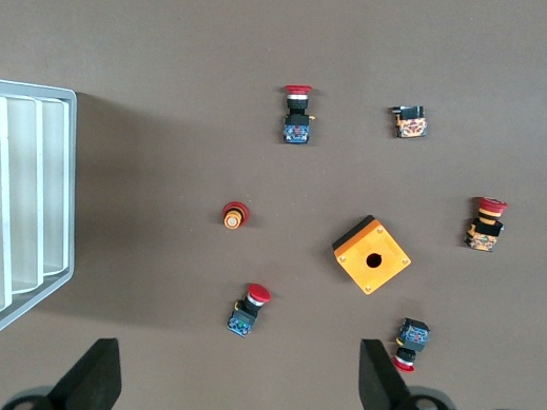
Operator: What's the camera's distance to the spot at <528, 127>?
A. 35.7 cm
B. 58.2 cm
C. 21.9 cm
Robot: B
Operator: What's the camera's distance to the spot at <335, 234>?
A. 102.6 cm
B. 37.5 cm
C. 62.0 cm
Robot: C
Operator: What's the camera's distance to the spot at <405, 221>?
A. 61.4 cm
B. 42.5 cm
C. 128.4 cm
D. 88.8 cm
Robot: A
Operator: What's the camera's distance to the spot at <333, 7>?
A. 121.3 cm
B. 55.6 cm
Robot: B
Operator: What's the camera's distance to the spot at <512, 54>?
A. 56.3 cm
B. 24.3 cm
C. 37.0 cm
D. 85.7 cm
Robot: A
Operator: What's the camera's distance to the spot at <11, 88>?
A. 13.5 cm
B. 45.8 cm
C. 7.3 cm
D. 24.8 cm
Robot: B
